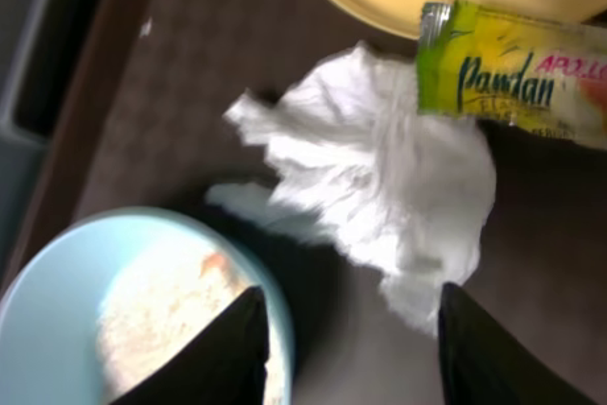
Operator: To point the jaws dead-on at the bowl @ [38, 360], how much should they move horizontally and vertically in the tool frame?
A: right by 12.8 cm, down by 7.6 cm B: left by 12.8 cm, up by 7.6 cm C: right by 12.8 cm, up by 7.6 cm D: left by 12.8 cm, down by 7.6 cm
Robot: D: left by 12.8 cm, down by 7.6 cm
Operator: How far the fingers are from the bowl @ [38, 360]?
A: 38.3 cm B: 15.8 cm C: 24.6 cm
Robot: B: 15.8 cm
